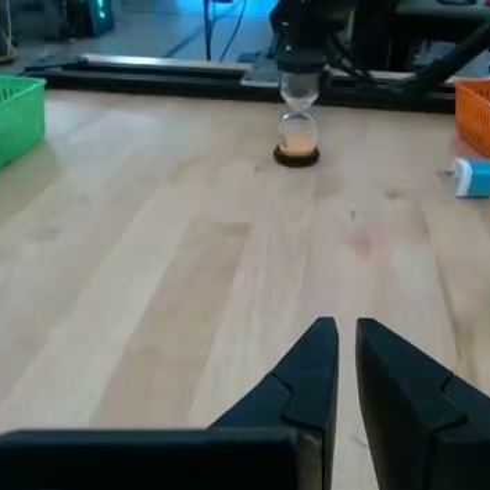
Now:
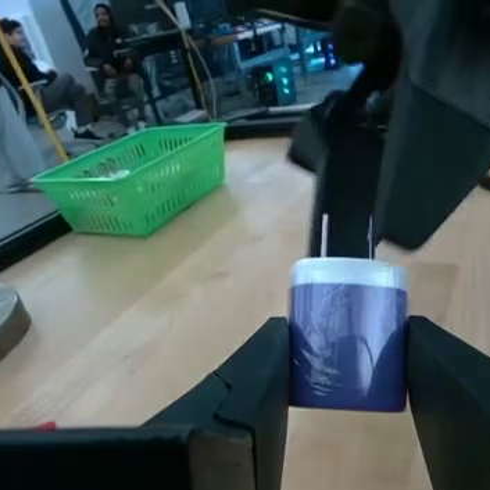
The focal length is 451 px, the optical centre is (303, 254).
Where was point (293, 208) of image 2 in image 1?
[118, 171]
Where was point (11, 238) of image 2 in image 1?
out of view
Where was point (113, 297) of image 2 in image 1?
out of view
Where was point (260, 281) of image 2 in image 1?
[90, 238]
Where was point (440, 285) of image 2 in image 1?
[236, 241]
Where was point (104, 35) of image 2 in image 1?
out of view
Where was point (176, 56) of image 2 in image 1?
out of view
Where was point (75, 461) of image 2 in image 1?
on the gripper
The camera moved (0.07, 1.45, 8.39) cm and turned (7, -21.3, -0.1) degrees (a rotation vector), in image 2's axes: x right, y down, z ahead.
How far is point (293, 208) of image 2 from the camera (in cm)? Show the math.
Match in image 1: (118, 171)
Lens distortion: small
With the camera's turn undone = (118, 171) rotated by (-7, 21.3, 0.1) degrees = (297, 231)
Parallax in y = 231 - 208 = 23 px
Pixels from centre = 231 - 254 = -23 px
Depth = (focal length * move down - pixels from centre * move ahead) / parallax = (451 * 1.45 - (-23) * 8.39) / 23 = (653.95 - (-192.97)) / 23 = 846.92 / 23 = 36.8 cm
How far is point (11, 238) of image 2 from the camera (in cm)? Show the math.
Match in image 1: out of view, so can't triangulate
Depth ~ 37.8 cm
